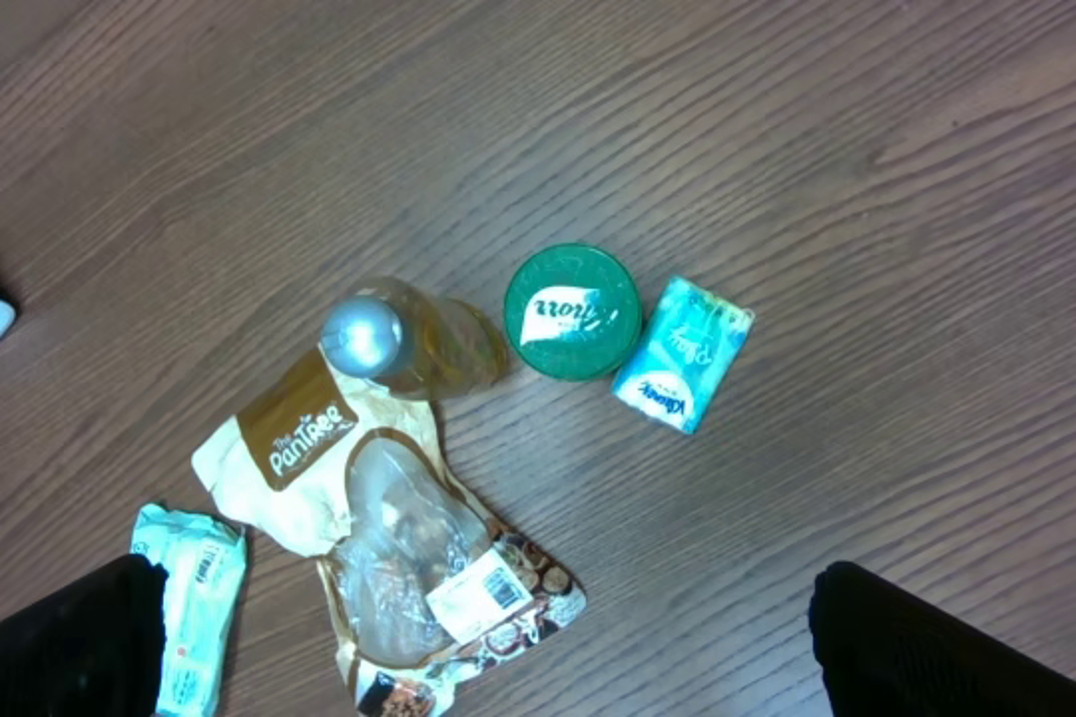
[INFO] the green-lidded jar located at <574, 309> physical width: 6.3 cm
